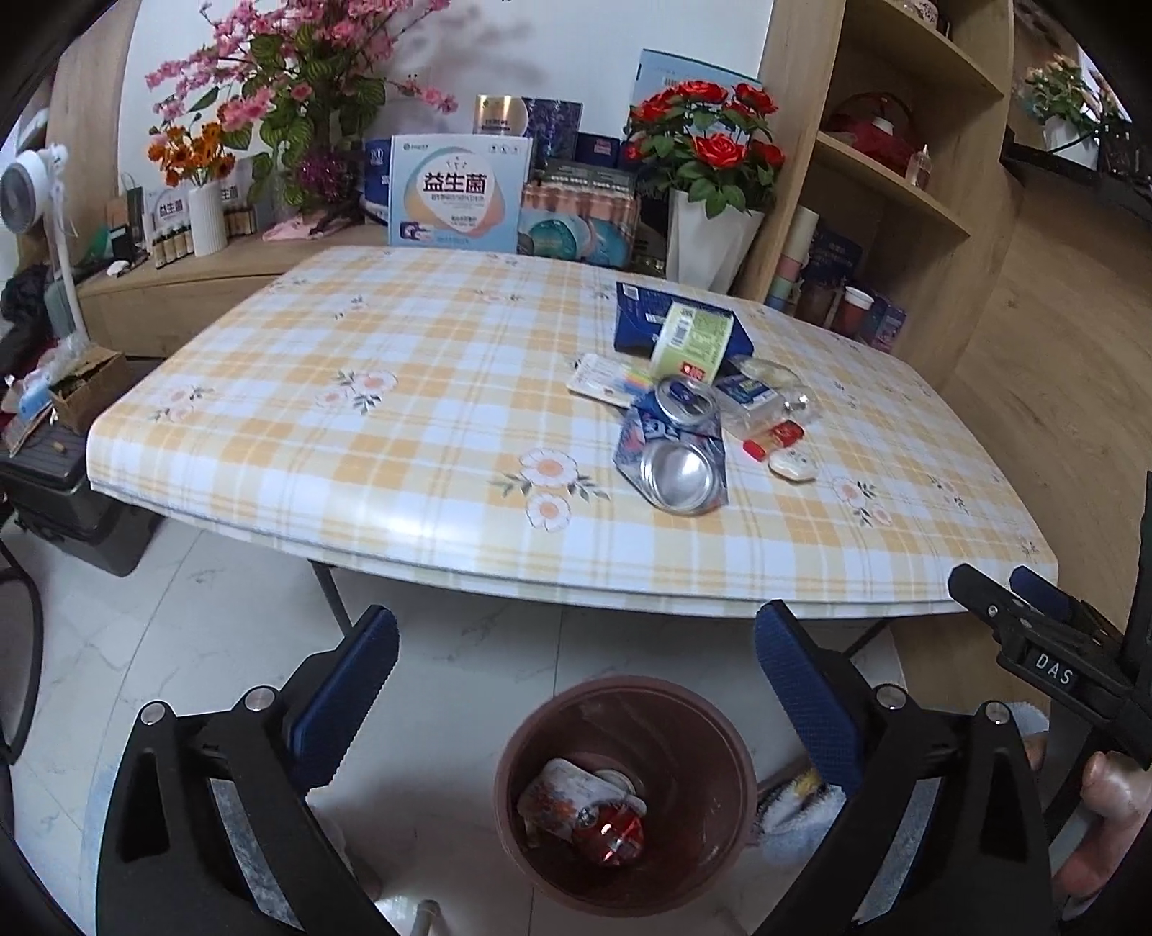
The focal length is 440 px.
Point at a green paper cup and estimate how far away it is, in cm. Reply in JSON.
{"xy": [690, 342], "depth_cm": 34.1}
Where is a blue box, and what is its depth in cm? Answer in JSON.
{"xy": [638, 317], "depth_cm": 43.2}
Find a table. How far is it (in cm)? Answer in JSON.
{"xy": [359, 447], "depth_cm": 28.6}
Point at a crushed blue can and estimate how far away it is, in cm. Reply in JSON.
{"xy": [673, 447], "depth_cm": 29.6}
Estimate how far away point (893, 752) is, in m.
0.05
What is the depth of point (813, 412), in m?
0.42
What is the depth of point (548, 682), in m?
0.67
